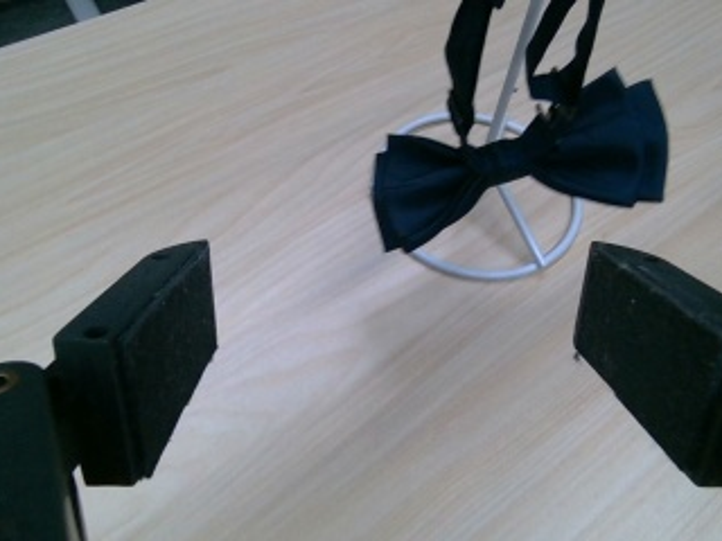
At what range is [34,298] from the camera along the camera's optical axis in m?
0.275

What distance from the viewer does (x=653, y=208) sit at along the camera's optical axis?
323 mm

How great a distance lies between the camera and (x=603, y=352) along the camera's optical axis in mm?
96

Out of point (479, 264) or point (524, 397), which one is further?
point (479, 264)

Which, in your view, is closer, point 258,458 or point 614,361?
point 614,361

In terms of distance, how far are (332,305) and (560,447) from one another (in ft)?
0.458

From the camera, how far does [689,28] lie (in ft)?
1.395

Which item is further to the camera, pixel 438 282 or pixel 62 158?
pixel 62 158

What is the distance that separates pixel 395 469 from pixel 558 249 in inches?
6.38

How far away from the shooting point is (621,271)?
0.090 m

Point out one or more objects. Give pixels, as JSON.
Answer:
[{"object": "bow tie", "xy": [522, 170]}]

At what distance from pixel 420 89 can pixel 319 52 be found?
0.088 m

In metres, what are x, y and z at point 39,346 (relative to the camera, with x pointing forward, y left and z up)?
(0.261, 0.172, -0.040)

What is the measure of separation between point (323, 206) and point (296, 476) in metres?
0.161

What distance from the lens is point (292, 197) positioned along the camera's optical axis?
1.038ft

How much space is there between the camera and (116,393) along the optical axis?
69mm

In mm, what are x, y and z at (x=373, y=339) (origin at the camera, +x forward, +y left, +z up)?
(270, -7, -38)

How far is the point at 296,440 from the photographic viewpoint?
0.241 metres
